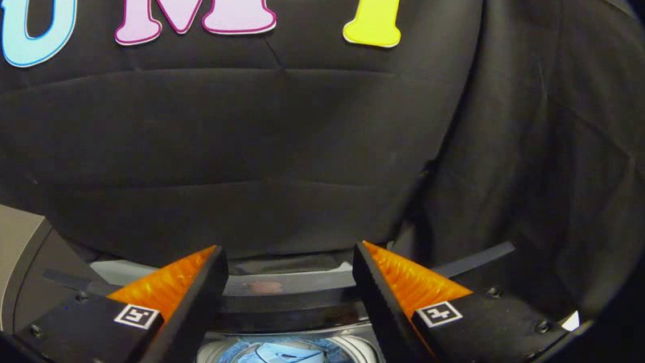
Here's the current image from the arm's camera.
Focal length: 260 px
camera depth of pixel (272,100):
21.4 inches
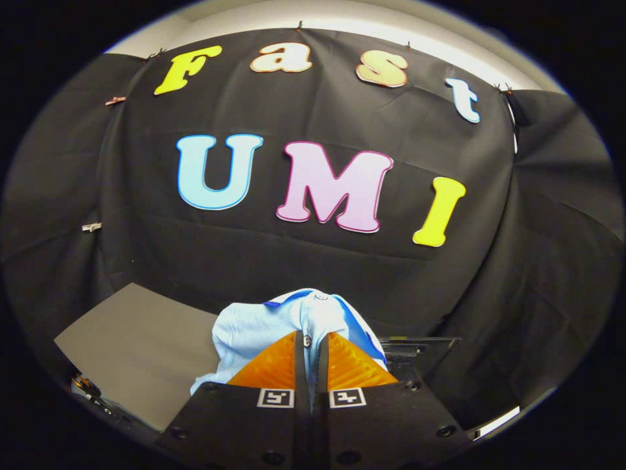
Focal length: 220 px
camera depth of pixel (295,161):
26.7 inches
